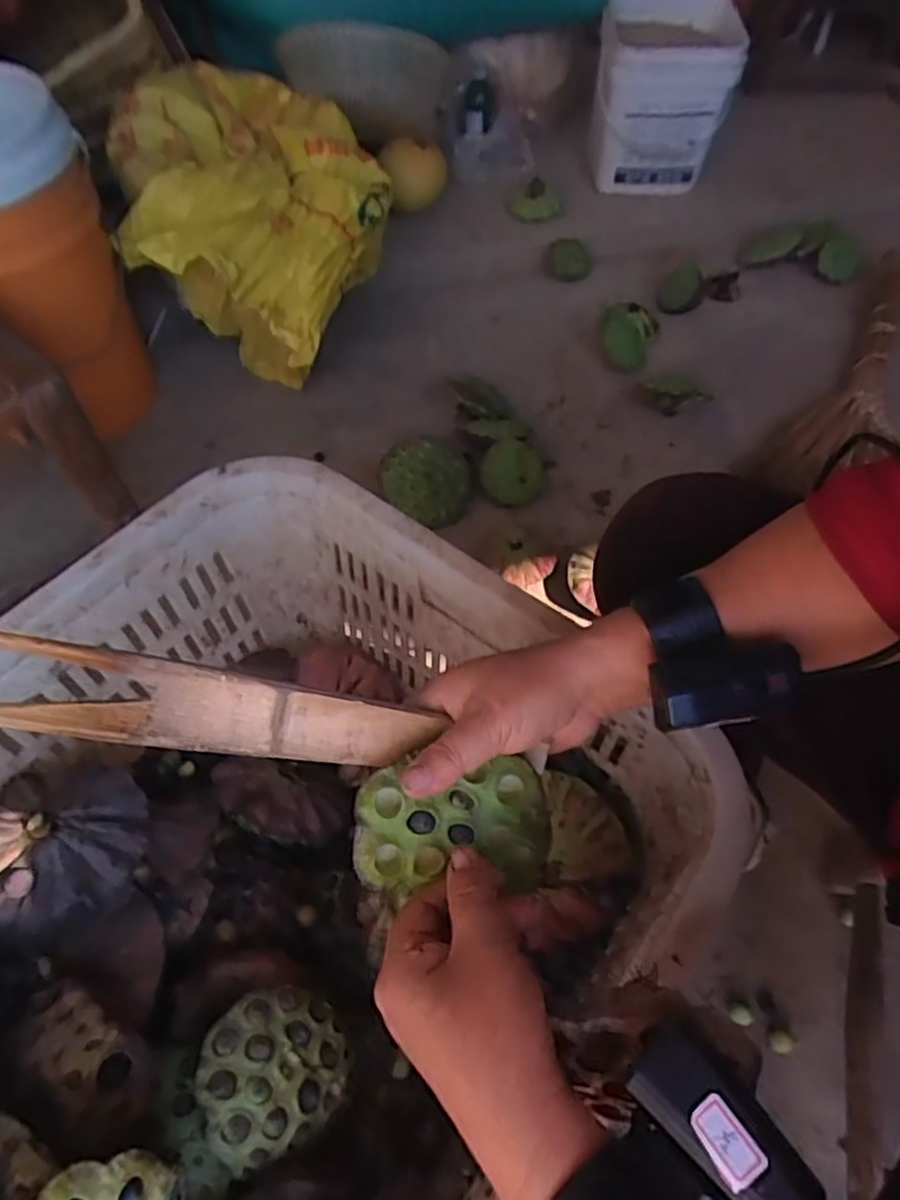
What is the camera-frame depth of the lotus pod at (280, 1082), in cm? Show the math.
Edges: (256, 990), (256, 1171)
Physical size across the view ≈ 11.9 cm
Size in the image = 1171 − 990 = 181 px
Focal length ≈ 710 px
Depth = focal length × physical size / size in the image = 710 × 11.9 / 181 = 46.7 cm
